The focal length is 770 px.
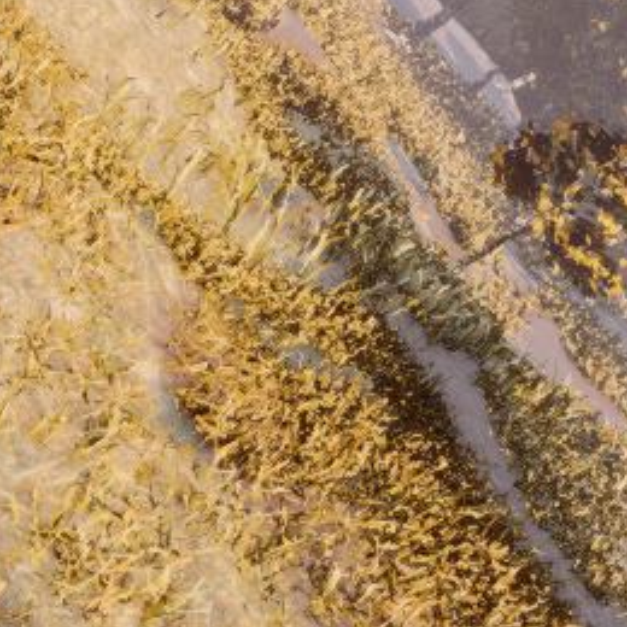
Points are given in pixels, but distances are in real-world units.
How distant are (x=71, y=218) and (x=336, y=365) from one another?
4749 millimetres

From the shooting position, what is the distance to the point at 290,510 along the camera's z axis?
763cm

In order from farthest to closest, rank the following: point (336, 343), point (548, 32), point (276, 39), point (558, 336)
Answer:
point (548, 32)
point (558, 336)
point (276, 39)
point (336, 343)

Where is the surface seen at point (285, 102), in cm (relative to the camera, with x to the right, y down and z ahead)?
(-88, -632, 2243)

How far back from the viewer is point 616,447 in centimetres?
2576

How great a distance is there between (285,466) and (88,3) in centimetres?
980

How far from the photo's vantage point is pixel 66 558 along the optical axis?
4.83m

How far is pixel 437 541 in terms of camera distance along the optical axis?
9051 millimetres

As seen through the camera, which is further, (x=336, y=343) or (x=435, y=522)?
(x=336, y=343)

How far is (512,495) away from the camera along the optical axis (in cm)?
1348

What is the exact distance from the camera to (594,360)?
32.8 metres

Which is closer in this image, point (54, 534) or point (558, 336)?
point (54, 534)

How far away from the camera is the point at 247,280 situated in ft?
34.3

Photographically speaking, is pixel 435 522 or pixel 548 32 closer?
pixel 435 522

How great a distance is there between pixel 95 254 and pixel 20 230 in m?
0.85

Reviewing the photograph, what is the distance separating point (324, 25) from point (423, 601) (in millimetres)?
29764

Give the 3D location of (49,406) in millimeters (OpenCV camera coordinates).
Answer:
(-2118, 723, 6036)

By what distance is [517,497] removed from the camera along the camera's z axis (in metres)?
13.6

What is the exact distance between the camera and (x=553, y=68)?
57.3 meters

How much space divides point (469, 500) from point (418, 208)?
18629 millimetres

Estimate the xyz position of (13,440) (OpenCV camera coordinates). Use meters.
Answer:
(-2.19, 0.90, 5.48)

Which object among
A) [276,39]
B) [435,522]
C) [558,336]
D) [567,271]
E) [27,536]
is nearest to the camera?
[27,536]

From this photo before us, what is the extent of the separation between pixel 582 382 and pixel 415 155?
12085mm
